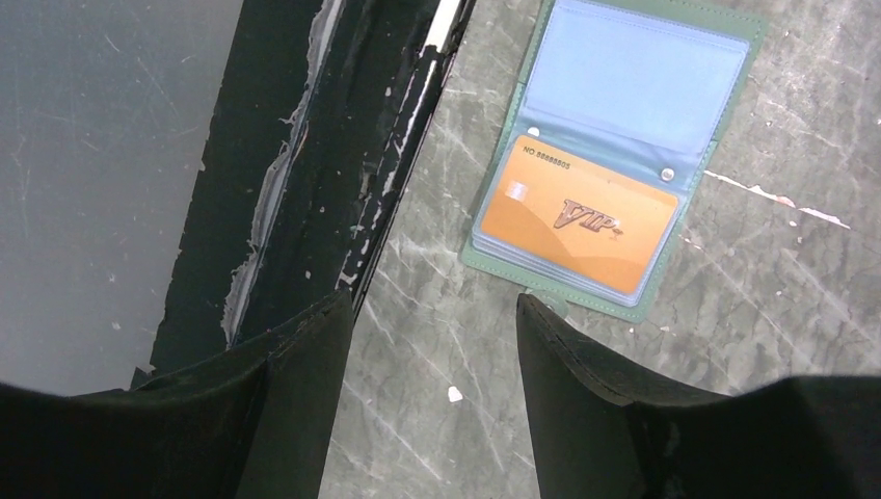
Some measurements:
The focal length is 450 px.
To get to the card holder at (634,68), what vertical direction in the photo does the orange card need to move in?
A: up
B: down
A

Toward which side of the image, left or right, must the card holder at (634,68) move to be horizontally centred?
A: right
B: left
B

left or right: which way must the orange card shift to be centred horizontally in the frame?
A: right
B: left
B

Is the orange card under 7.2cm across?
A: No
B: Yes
B

